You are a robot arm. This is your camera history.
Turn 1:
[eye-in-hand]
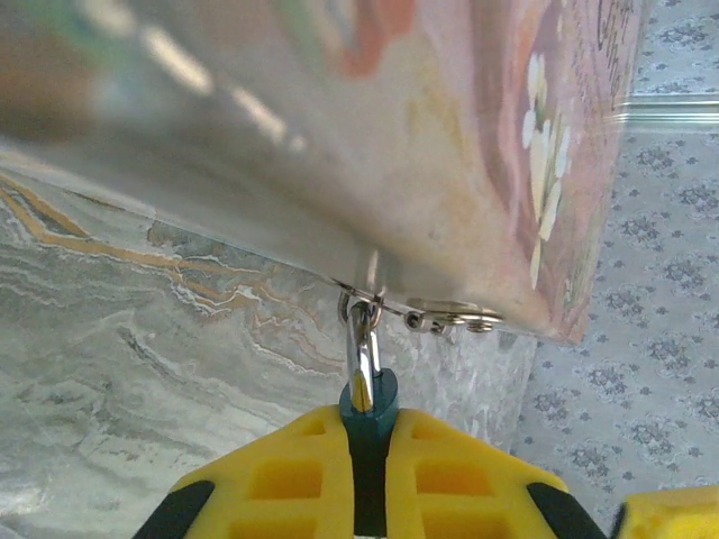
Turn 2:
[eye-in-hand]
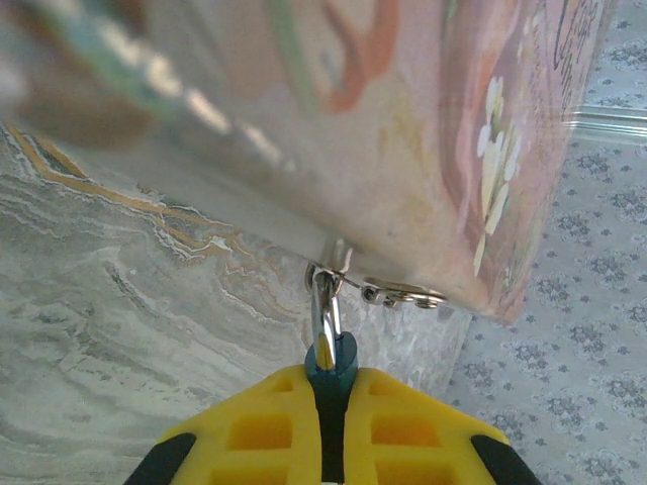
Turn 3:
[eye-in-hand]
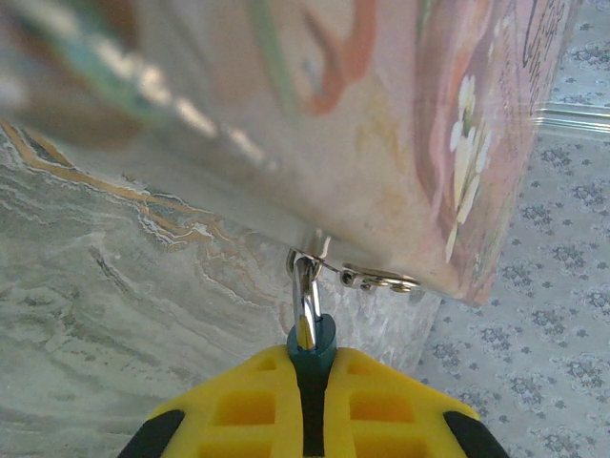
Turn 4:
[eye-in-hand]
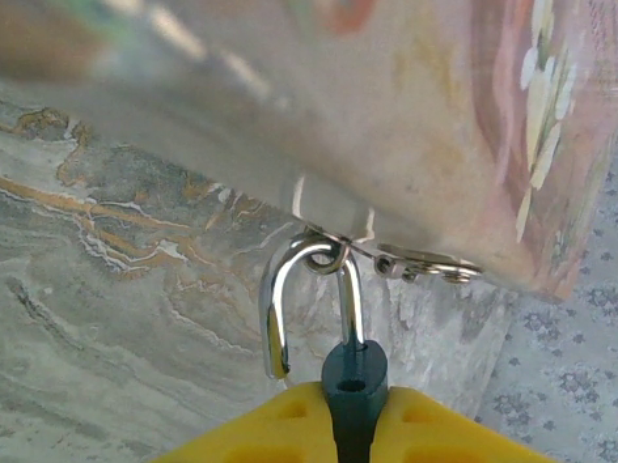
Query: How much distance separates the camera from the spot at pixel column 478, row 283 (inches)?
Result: I'd say 16.7 inches.
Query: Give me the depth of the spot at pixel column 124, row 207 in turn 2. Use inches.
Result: Close to 4.2 inches.
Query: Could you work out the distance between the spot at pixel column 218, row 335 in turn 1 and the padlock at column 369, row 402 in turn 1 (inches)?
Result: Around 2.5 inches, point to point.
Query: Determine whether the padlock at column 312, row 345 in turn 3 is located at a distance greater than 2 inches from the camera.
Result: Yes
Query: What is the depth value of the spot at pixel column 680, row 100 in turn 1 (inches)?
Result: Estimated at 25.7 inches.
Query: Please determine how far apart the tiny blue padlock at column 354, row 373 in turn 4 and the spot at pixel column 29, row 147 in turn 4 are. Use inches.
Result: Around 2.9 inches.
